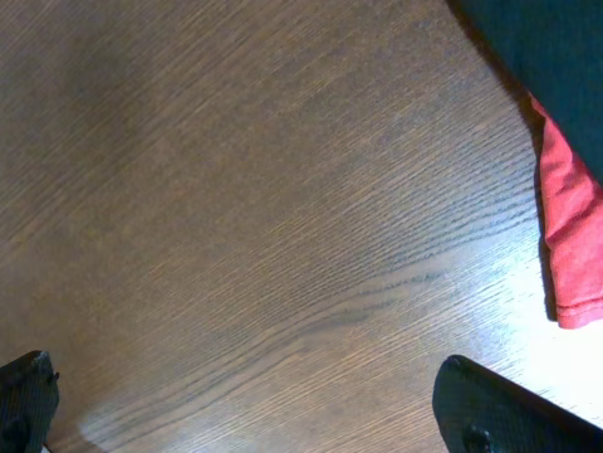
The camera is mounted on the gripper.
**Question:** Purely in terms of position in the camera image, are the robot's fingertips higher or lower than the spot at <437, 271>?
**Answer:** lower

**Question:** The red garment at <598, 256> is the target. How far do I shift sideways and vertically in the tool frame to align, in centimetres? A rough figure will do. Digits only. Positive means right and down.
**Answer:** (20, 4)

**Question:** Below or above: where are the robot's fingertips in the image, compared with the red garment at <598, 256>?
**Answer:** below

